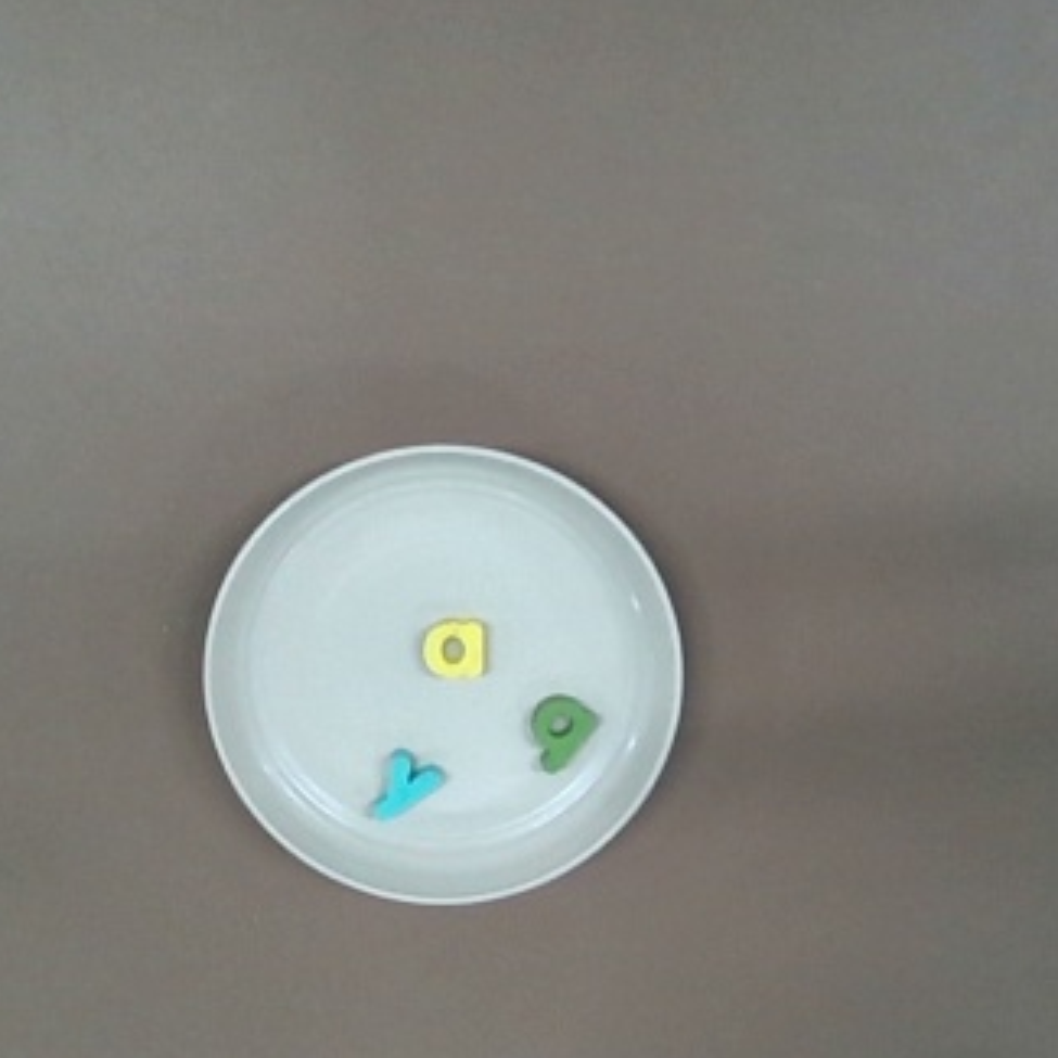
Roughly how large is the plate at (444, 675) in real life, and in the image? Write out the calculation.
Actual size ≈ 19.8 cm
Edge pixels: (206, 675), (682, 675)
Size in the image = 682 − 206 = 476 px
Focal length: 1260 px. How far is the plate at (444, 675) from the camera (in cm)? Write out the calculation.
Distance from the camera = focal length × actual size / size in the image = 1260 × 19.8 / 476 = 52.4 cm
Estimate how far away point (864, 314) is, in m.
0.513
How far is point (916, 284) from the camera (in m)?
0.511
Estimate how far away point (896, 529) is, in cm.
53.8
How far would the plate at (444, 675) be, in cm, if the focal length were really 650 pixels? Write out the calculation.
Distance from the camera = focal length × actual size / size in the image = 650 × 19.8 / 476 = 27.0 cm
